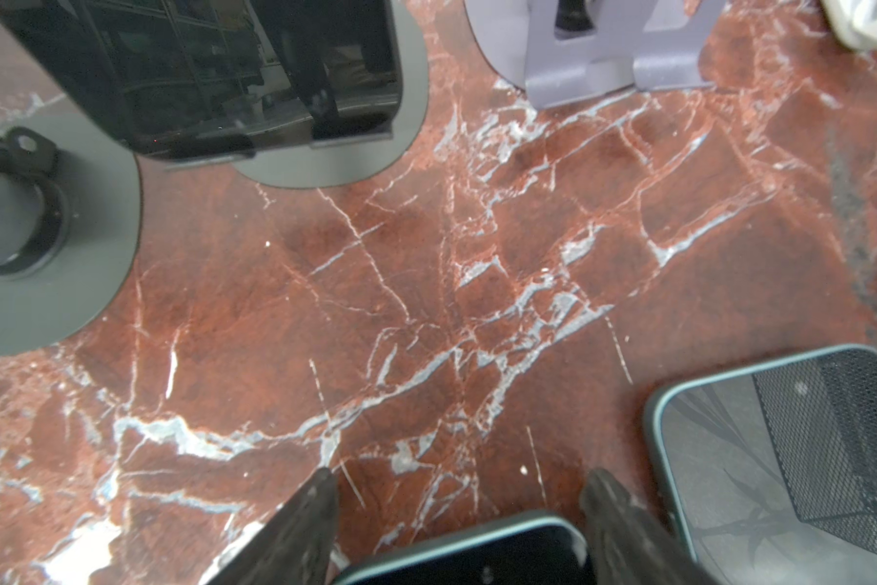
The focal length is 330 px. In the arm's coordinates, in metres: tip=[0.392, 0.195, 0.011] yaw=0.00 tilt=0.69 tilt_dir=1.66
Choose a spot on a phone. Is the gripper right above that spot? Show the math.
Phone: pixel (471, 555)
Where the gripper would land: (453, 479)
Gap right in the picture ~ 0.005 m
Gap up in the picture ~ -0.016 m
Picture right, in the arm's axes = (cos(yaw), sin(yaw)) = (cos(0.00), sin(0.00)) = (1.000, 0.000)
Picture up, in the arm's axes = (-sin(yaw), cos(yaw)) = (0.000, 1.000)
Move = gap right * picture right + gap up * picture up = 0.005 * (1.000, 0.000) + (-0.016) * (0.000, 1.000) = (0.005, -0.016) m
New position = tip + move = (0.392, 0.195) + (0.005, -0.016) = (0.397, 0.179) m
Distance to move = sqrt(0.005**2 + (-0.016)**2) = 0.017 m
Lined up (within 0.02 m)? 0.017 < 0.02, so yes
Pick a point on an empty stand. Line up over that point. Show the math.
Empty stand: pixel (583, 76)
Where the gripper would land: (453, 479)
Gap right in the picture ~ 0.044 m
Gap up in the picture ~ 0.117 m
Picture right, in the arm's axes = (cos(yaw), sin(yaw)) = (cos(0.00), sin(0.00)) = (1.000, 0.000)
Picture up, in the arm's axes = (-sin(yaw), cos(yaw)) = (0.000, 1.000)
Move = gap right * picture right + gap up * picture up = 0.044 * (1.000, 0.000) + 0.117 * (0.000, 1.000) = (0.044, 0.117) m
New position = tip + move = (0.392, 0.195) + (0.044, 0.117) = (0.436, 0.312) m
Distance to move = sqrt(0.044**2 + 0.117**2) = 0.125 m
Lined up before moving (within 0.02 m)? 0.125 >= 0.02, so no
